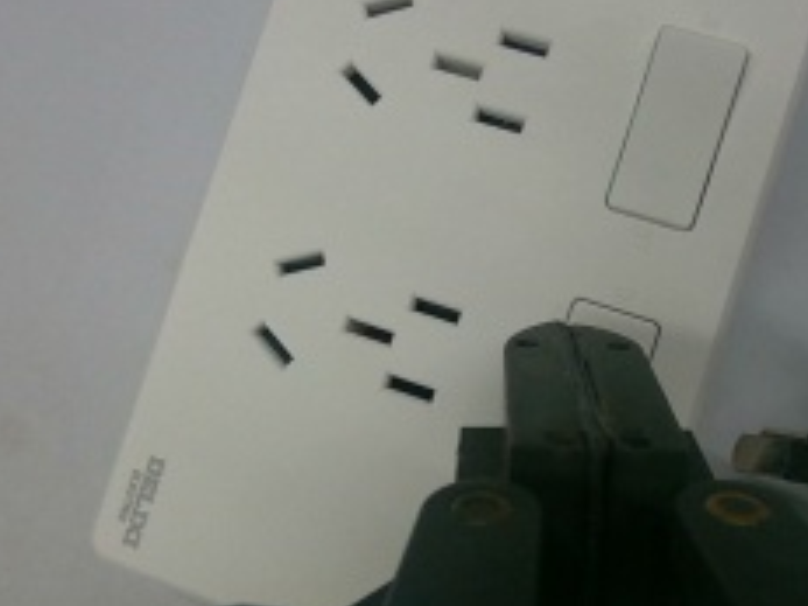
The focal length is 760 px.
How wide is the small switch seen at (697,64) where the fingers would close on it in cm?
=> 1.4
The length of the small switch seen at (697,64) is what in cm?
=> 2.9
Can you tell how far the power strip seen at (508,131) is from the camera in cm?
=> 12.1
